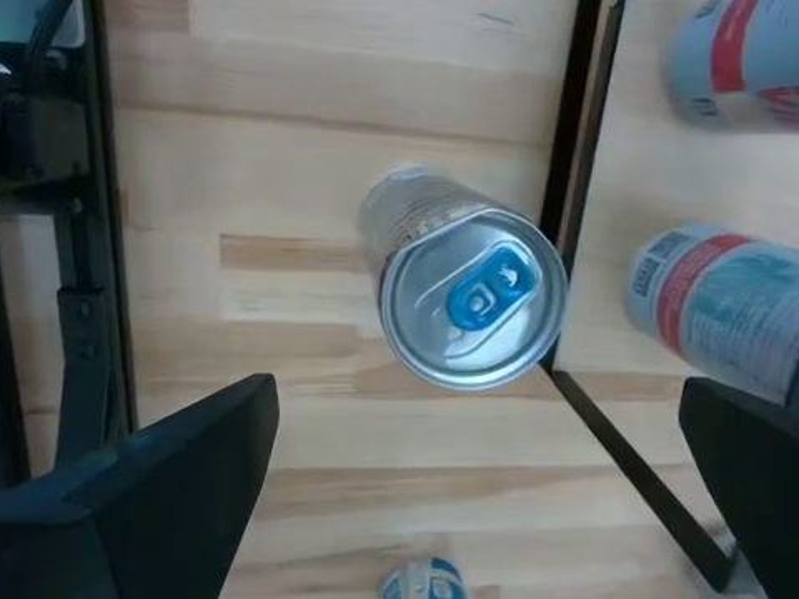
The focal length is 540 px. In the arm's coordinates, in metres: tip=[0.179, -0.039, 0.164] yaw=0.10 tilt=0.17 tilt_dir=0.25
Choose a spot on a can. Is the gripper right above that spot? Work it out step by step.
Can: at (466, 267)
Spot straight below the gripper: (443, 326)
Offset right in the image ≈ 0.007 m
Offset up in the image ≈ 0.016 m
Image right, in the arm's axes = (cos(yaw), sin(yaw)) = (cos(0.10), sin(0.10)) = (0.995, 0.100)
Image up, in the arm's axes = (-sin(yaw), cos(yaw)) = (-0.100, 0.995)
Move = offset right * image right + offset up * image up = 0.007 * (0.995, 0.100) + 0.016 * (-0.100, 0.995) = (0.005, 0.017) m
Target = tip + move = (0.179, -0.039) + (0.005, 0.017) = (0.184, -0.022) m
Distance to move = sqrt(0.005^2 + 0.017^2) = 0.018 m
Lined up (within 0.02 m)? 0.018 < 0.02, so yes
